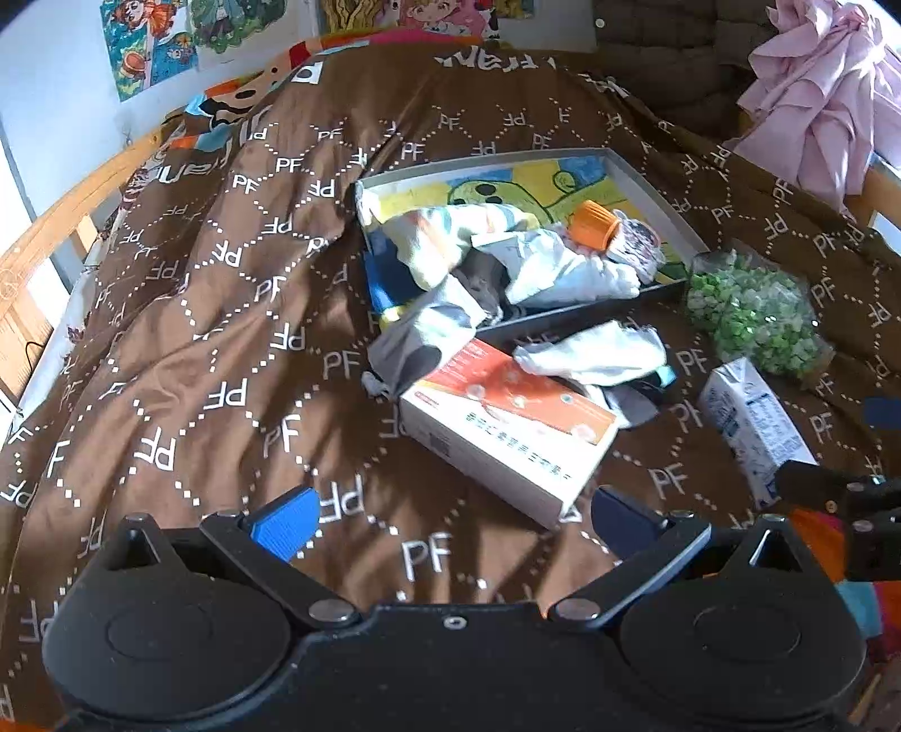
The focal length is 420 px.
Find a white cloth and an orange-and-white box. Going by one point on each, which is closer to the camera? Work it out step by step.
White cloth: pixel (549, 275), depth ~ 34.5 cm
Orange-and-white box: pixel (521, 433), depth ~ 26.4 cm
Comparison: 26.4 < 34.5
Answer: orange-and-white box
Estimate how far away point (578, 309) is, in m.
0.362
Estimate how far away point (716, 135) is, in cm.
55.2
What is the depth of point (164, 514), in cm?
20.3
